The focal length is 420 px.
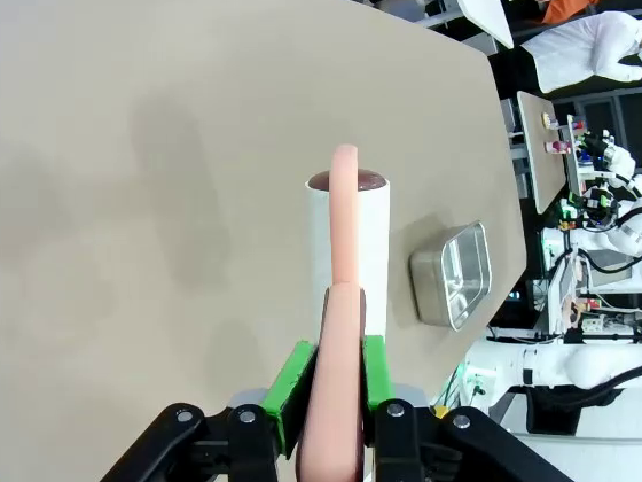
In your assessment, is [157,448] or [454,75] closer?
[157,448]

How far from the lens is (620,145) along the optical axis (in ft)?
12.343

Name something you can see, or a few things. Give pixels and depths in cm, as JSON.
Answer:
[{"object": "roller", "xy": [349, 246], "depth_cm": 17.8}]

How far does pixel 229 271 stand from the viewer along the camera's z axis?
34.3cm

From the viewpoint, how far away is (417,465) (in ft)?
0.272

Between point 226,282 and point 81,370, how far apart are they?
13.9 cm

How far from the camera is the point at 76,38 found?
24.4 centimetres

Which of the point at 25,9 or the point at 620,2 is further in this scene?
the point at 620,2

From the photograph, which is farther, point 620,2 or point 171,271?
point 620,2

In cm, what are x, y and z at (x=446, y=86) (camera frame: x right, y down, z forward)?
(23.5, -29.2, 72.6)

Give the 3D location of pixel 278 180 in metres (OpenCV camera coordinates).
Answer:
(-0.041, -0.057, 0.391)

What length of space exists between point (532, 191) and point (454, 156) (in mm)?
1337

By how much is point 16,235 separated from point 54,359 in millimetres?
83

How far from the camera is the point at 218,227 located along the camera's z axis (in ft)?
1.107

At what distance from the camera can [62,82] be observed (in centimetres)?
23.9

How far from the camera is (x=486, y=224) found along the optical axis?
2.711ft

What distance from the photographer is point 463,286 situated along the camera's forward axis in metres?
0.676

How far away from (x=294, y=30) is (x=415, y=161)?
274 mm
